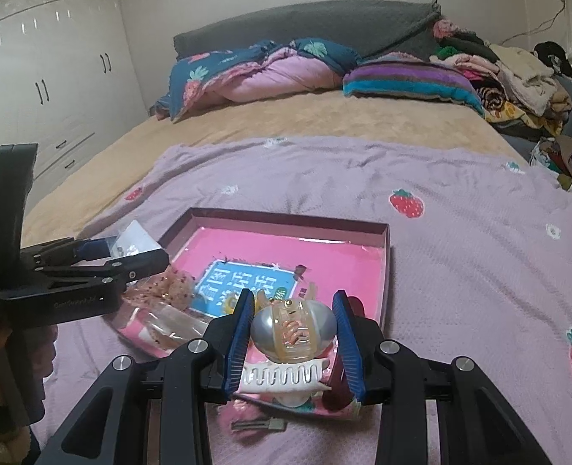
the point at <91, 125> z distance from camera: 1.763 m.
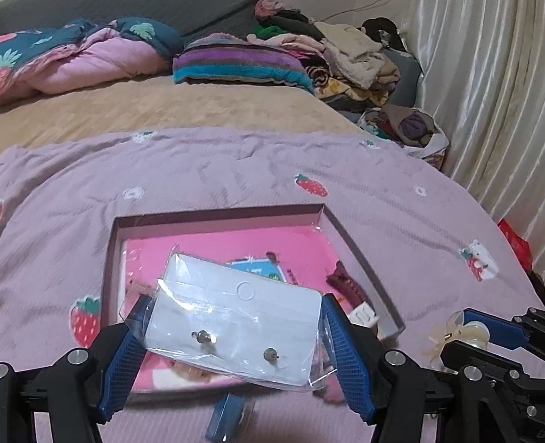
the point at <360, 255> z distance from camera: 0.365 m.
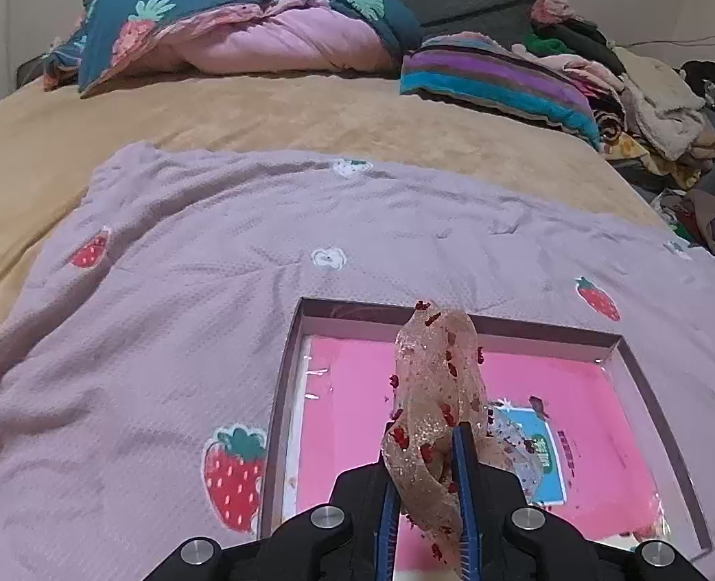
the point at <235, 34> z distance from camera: 0.939 m.
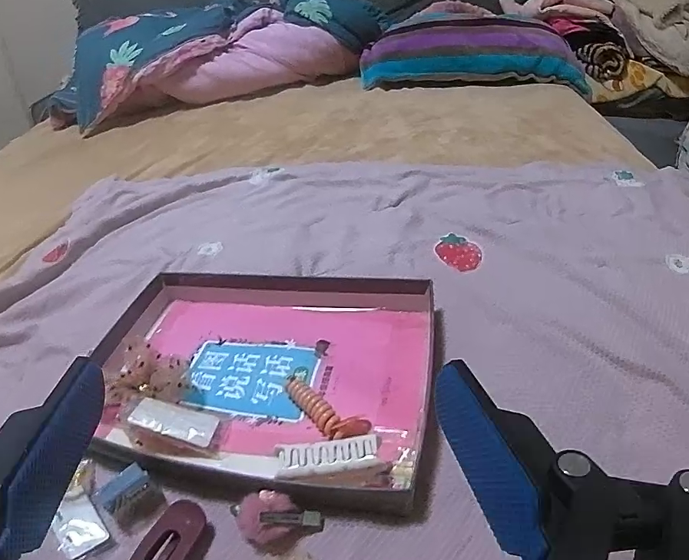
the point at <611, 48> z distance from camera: 1.278 m.
